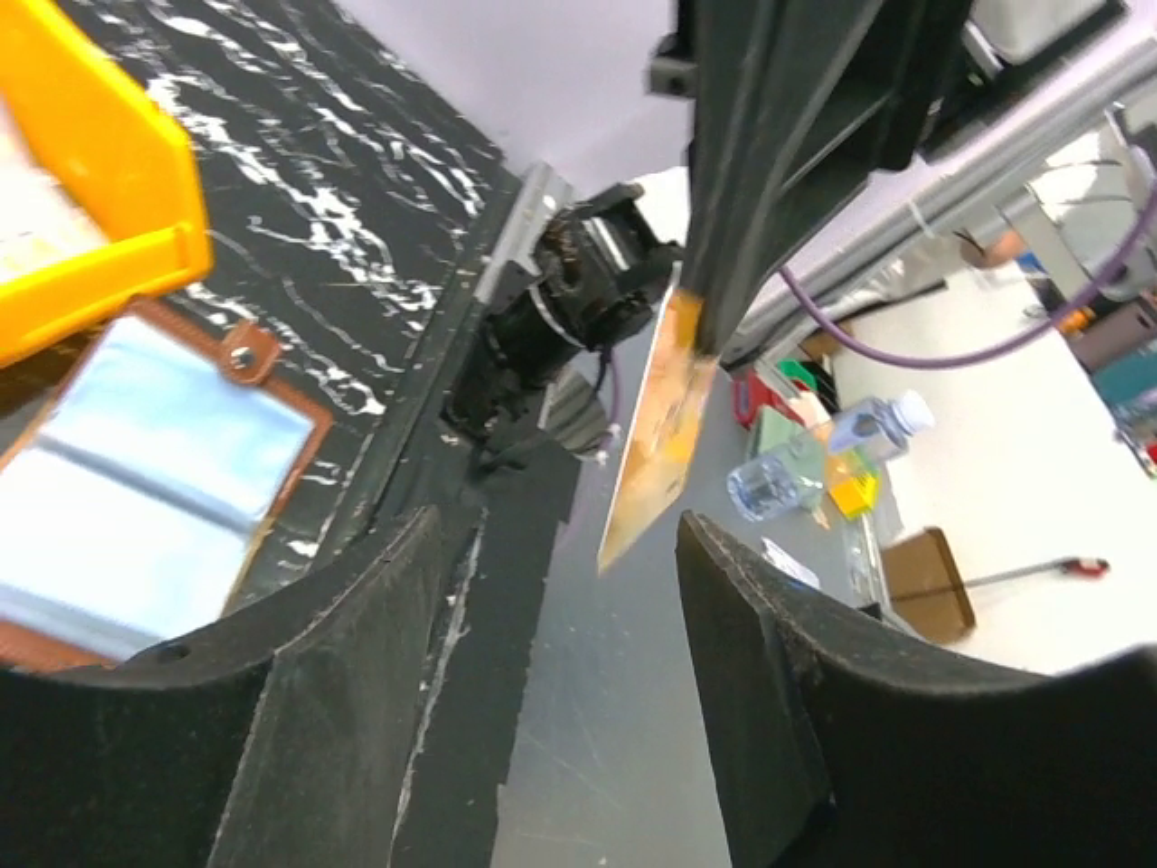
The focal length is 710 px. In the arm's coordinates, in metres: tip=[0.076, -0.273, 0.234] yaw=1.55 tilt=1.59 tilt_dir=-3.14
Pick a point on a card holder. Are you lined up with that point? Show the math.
Card holder: at (147, 483)
Where the gripper would land if it went straight down: (189, 767)
Offset right in the picture ~ -0.059 m
Offset up in the picture ~ 0.099 m
Picture right, in the arm's axes = (cos(yaw), sin(yaw)) = (cos(1.55), sin(1.55)) = (0.021, 1.000)
Picture up, in the arm's axes = (-sin(yaw), cos(yaw)) = (-1.000, 0.021)
Move = offset right * picture right + offset up * picture up = -0.059 * (0.021, 1.000) + 0.099 * (-1.000, 0.021) = (-0.100, -0.057) m
Goal = tip + move = (0.076, -0.273) + (-0.100, -0.057) = (-0.024, -0.330) m
Length of the move = sqrt((-0.100)**2 + (-0.057)**2) = 0.115 m
Lined up (within 0.02 m)? 0.115 >= 0.02, so no
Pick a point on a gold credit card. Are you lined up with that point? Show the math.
Gold credit card: at (677, 380)
Where the gripper would land if it went straight down: (189, 767)
Offset right in the picture ~ 0.015 m
Offset up in the picture ~ 0.034 m
Picture right, in the arm's axes = (cos(yaw), sin(yaw)) = (cos(1.55), sin(1.55)) = (0.021, 1.000)
Picture up, in the arm's axes = (-sin(yaw), cos(yaw)) = (-1.000, 0.021)
Move = offset right * picture right + offset up * picture up = 0.015 * (0.021, 1.000) + 0.034 * (-1.000, 0.021) = (-0.034, 0.016) m
Goal = tip + move = (0.076, -0.273) + (-0.034, 0.016) = (0.042, -0.257) m
Length of the move = sqrt((-0.034)**2 + 0.016**2) = 0.038 m
Lined up (within 0.02 m)? 0.038 >= 0.02, so no
